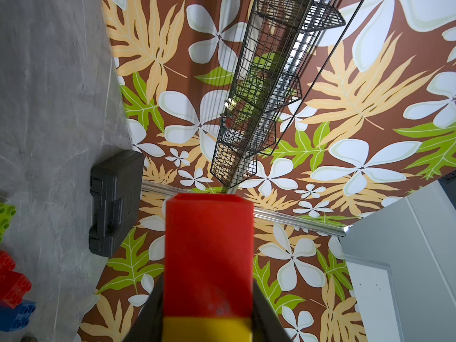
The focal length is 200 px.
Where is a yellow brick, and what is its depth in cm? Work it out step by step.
Pixel: (189, 332)
Edges: (162, 332), (251, 332)
Span in pixels = 251 - 162 = 89 px
Actual span ≈ 3.2 cm
Distance from the camera = focal length × actual span / span in pixels = 200 × 3.2 / 89 = 7.2 cm
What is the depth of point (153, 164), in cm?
78.6
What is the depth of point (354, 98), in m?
0.456
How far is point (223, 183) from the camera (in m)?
0.766
